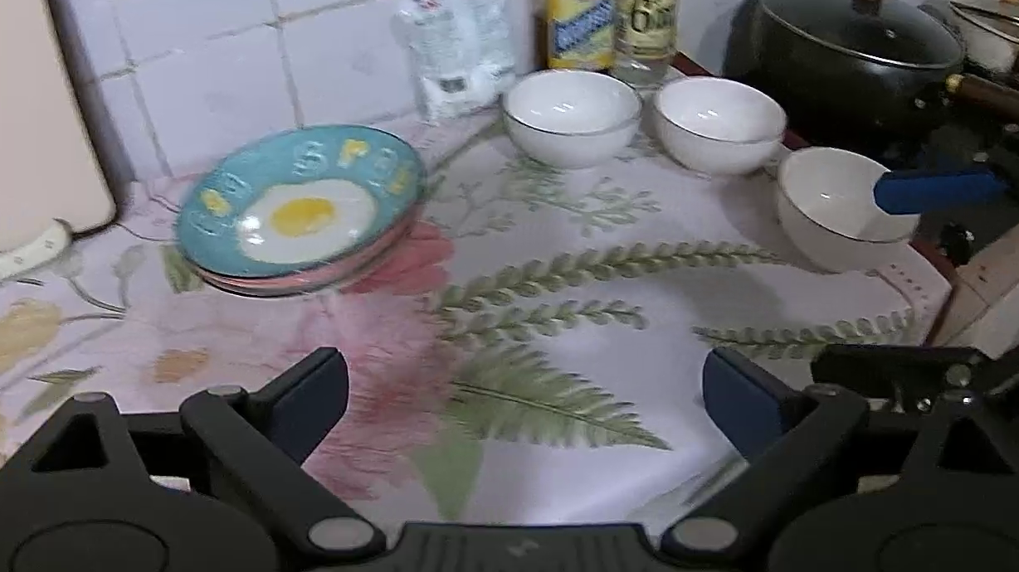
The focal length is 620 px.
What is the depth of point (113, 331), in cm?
40.4
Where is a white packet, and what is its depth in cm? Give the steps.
Location: (454, 22)
Opposite edges: (411, 56), (509, 33)
Size in pixels = sqrt((509 - 411)^2 + (56 - 33)^2) = 101 px
True size: about 10.1 cm
Distance from the camera = focal length * true size / size in pixels = 620 * 10.1 / 101 = 62.0 cm
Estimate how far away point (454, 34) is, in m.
0.575
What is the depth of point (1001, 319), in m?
0.631
